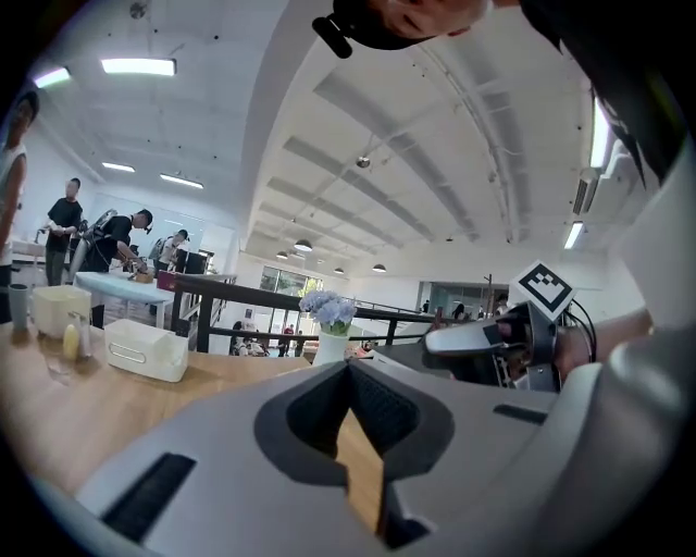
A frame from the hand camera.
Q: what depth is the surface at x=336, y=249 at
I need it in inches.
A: ~266.5 inches
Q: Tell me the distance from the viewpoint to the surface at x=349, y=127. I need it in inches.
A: ~86.1 inches
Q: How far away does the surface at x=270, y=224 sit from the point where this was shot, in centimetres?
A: ~599.0 centimetres
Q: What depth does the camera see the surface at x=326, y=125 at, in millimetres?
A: ~2205 millimetres
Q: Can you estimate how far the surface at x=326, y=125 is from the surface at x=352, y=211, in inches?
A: ~119.0 inches
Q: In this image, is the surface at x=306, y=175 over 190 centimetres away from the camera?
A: Yep
